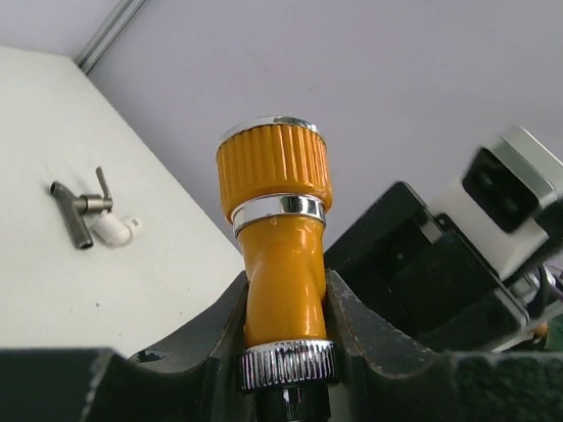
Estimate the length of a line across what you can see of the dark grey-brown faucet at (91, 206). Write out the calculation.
Physical size: about 7.1 cm
Edges: (63, 217), (111, 200)
Apparent size = sqrt((111 - 63)^2 + (217 - 200)^2) = 51 px
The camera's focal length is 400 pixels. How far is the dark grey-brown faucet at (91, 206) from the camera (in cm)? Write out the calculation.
Depth = focal length * physical size / apparent size = 400 * 7.1 / 51 = 55.7 cm
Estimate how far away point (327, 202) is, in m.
0.131
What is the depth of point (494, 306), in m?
0.195
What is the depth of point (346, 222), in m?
0.849
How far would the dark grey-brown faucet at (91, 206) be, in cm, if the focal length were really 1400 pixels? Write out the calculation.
Depth = focal length * physical size / apparent size = 1400 * 7.1 / 51 = 194.9 cm
